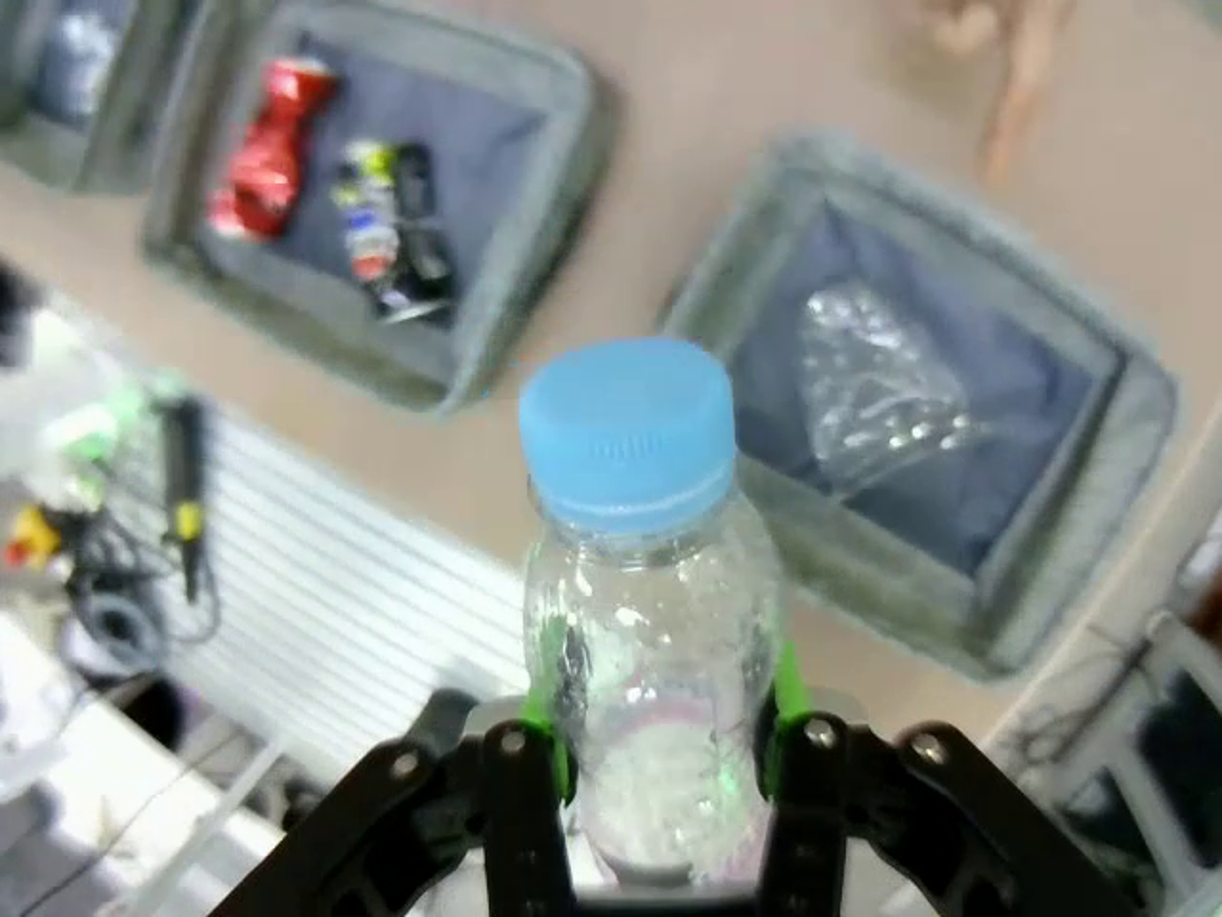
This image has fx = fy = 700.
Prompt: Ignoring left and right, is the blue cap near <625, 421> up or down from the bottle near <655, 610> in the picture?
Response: Up

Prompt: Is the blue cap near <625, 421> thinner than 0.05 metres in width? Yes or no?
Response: Yes

